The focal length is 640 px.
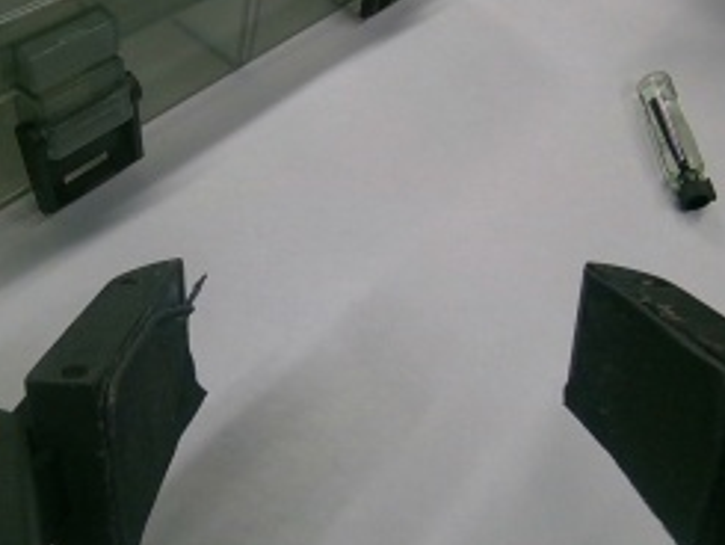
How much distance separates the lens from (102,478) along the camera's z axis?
0.216ft

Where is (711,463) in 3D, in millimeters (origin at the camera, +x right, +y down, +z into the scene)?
(37, 20, 70)

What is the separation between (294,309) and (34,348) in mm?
56

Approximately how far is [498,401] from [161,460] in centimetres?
8.6

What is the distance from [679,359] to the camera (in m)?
0.075

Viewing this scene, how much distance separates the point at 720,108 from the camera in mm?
232

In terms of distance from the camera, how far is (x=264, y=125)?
17.5cm

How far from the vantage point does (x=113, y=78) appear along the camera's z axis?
0.417 ft

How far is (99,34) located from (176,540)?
0.317 ft

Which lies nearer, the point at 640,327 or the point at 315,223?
the point at 640,327

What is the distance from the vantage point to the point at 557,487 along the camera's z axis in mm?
140

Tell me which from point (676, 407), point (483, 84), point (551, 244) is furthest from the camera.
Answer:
point (483, 84)

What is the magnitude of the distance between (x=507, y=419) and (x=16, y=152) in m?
0.120

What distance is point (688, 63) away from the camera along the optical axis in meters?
0.242

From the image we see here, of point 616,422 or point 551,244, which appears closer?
point 616,422

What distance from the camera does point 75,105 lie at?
123 millimetres

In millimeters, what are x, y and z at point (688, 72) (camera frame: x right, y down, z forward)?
(115, -71, 239)

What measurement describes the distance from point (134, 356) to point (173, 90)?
0.352 ft

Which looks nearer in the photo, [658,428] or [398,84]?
[658,428]

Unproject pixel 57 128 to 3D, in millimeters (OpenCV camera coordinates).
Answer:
(-59, -28, 121)

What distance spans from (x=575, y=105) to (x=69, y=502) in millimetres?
194

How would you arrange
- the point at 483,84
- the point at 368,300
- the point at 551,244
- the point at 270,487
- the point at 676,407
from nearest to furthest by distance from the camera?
the point at 676,407, the point at 270,487, the point at 368,300, the point at 551,244, the point at 483,84

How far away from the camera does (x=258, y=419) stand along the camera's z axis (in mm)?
131
